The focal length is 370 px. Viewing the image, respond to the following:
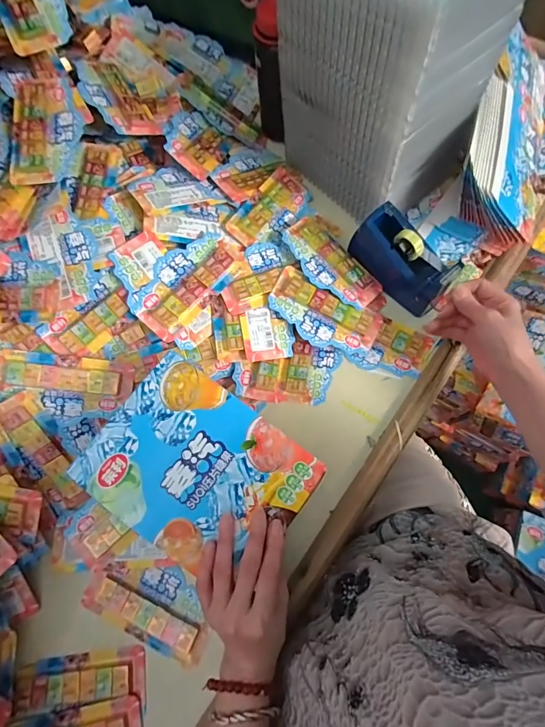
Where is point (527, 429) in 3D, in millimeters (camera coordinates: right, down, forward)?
(261, 68, 381)

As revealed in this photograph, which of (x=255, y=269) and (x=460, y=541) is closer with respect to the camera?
(x=460, y=541)

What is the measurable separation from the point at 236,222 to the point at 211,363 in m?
0.188

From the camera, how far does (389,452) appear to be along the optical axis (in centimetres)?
44.0

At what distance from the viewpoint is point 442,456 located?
40.56 inches

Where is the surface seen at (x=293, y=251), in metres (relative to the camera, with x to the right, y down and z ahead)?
(0.028, -0.147, 0.491)

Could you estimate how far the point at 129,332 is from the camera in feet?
1.509

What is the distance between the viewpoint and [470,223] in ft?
1.706

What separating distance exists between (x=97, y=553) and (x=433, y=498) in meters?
0.404

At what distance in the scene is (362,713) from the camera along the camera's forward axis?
24.5cm

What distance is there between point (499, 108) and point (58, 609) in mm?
806

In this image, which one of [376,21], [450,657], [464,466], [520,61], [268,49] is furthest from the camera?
[464,466]

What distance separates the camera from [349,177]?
0.493 m

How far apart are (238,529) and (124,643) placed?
0.207 meters

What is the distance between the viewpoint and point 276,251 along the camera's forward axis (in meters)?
0.502

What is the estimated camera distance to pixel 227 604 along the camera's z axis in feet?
1.055

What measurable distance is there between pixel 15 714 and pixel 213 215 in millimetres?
598

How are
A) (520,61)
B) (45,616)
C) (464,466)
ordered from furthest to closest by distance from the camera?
(464,466), (520,61), (45,616)

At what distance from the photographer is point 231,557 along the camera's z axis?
13.21 inches

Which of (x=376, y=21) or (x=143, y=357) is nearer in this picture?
(x=376, y=21)

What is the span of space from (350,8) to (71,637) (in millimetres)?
690

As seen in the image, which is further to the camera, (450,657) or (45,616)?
(45,616)

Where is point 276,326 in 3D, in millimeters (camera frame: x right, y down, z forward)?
(6, -48, 482)
